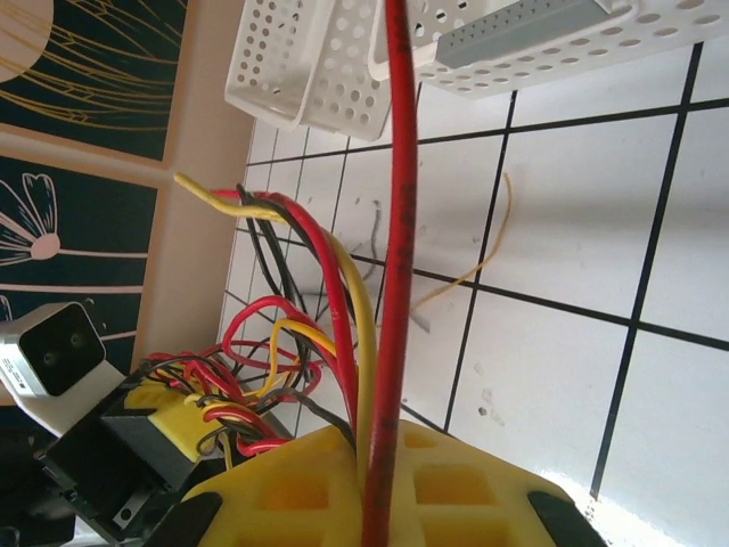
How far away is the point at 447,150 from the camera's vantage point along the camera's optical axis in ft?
1.07

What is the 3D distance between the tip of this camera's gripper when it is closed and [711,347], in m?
0.17

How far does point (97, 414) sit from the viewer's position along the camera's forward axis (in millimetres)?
250

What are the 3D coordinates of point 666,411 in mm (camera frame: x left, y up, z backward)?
(-131, -58, -193)

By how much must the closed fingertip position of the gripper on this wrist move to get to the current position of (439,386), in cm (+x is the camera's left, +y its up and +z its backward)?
(-4.9, -4.0, -21.5)

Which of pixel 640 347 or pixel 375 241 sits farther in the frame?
pixel 375 241

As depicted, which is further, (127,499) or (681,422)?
(127,499)

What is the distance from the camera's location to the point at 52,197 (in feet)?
2.09

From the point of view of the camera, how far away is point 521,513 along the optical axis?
5.8 centimetres

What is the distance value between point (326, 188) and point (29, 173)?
45.2 centimetres

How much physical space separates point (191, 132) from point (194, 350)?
363 mm

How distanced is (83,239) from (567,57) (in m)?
0.68

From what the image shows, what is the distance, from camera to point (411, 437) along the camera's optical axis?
0.08 m

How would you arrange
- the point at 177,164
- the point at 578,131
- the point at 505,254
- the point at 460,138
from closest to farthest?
1. the point at 578,131
2. the point at 505,254
3. the point at 460,138
4. the point at 177,164

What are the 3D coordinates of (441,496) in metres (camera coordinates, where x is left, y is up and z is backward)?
(-0.013, -0.035, -0.072)

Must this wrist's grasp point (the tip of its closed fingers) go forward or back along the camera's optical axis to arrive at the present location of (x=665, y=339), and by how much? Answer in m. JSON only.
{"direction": "forward", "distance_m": 0.104}

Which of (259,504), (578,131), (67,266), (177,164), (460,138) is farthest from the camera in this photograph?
(177,164)

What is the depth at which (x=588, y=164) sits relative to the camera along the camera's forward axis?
236 millimetres

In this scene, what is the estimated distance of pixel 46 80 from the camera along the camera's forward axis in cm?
61.4

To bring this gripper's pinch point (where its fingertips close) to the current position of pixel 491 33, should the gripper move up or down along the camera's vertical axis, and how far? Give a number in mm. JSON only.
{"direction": "up", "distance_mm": 138}

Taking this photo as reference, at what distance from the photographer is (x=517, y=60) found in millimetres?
232

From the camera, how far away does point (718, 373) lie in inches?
7.07

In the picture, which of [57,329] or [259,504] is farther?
[57,329]

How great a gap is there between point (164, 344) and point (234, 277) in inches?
7.27

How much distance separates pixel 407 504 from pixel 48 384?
0.825 ft

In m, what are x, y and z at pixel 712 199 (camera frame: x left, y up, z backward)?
(-0.147, 0.033, -0.188)

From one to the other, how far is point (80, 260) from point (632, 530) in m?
0.73
